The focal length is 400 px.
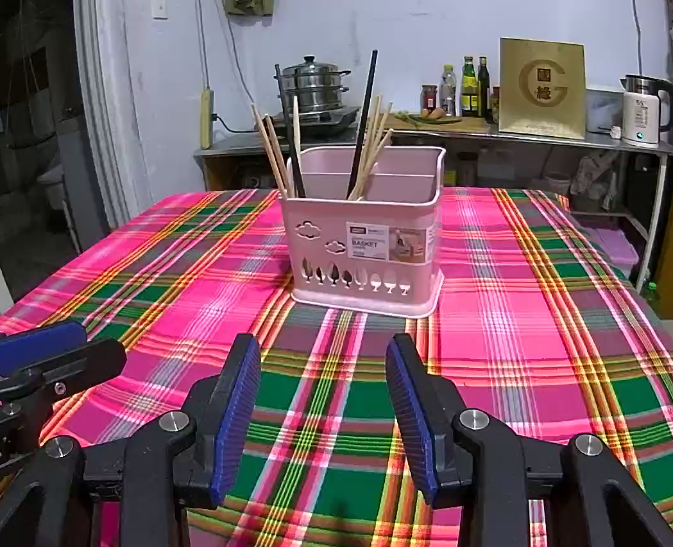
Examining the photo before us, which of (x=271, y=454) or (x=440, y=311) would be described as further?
(x=440, y=311)

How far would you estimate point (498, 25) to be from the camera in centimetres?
129.2

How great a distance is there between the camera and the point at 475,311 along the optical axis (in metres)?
0.358

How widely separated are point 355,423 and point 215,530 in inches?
4.67

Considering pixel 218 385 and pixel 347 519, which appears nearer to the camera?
pixel 218 385

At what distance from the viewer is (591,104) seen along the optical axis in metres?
1.151

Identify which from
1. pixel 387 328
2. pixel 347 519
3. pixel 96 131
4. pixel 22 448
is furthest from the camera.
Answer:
pixel 96 131

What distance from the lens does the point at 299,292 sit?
0.403m

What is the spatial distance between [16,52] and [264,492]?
3325mm

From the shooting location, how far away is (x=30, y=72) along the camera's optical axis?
2.015 meters

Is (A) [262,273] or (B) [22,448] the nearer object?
(B) [22,448]

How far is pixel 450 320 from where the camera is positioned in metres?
0.351

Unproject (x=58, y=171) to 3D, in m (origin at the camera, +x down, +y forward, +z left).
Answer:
(-0.639, 2.063, 1.820)

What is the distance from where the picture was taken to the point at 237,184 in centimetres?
159.8

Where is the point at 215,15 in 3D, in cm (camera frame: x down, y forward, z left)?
(-108.2, 135.0, 50.6)

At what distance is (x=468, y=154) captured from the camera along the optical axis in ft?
4.870

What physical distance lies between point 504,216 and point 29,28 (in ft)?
10.898

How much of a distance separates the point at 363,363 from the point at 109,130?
126.1cm

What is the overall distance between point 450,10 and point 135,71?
125.5cm

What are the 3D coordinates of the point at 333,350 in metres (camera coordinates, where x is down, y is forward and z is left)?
(0.065, 0.330, 0.002)

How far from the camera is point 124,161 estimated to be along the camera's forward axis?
3.854 feet

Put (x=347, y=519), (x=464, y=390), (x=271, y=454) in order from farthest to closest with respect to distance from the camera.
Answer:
(x=464, y=390) > (x=271, y=454) > (x=347, y=519)

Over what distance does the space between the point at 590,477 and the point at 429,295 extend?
0.309 m
